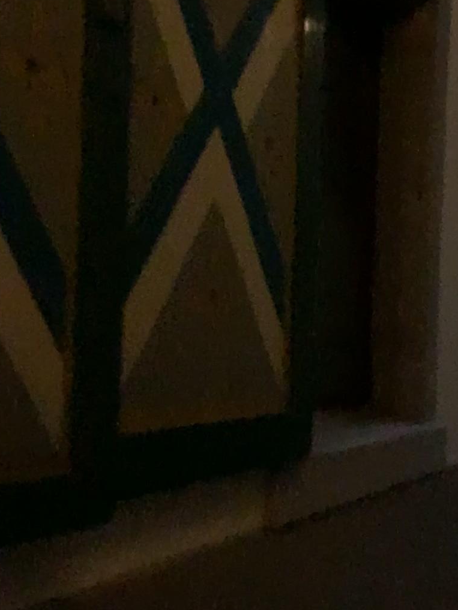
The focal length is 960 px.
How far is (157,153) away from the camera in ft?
6.27

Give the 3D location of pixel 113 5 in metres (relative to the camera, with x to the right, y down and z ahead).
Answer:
(-0.21, -0.54, 1.73)

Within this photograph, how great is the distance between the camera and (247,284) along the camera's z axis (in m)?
2.23

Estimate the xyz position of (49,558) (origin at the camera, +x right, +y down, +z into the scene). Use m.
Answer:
(-0.32, 0.45, 1.76)

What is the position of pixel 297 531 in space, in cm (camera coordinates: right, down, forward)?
(18, 59, 254)

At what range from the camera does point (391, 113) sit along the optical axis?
342 centimetres

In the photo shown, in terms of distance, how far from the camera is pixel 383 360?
134 inches

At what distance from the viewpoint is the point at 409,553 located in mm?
3205

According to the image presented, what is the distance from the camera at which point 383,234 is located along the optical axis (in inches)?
135

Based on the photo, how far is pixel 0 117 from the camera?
1491mm

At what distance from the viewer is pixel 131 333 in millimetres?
1848

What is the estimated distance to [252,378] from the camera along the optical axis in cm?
226
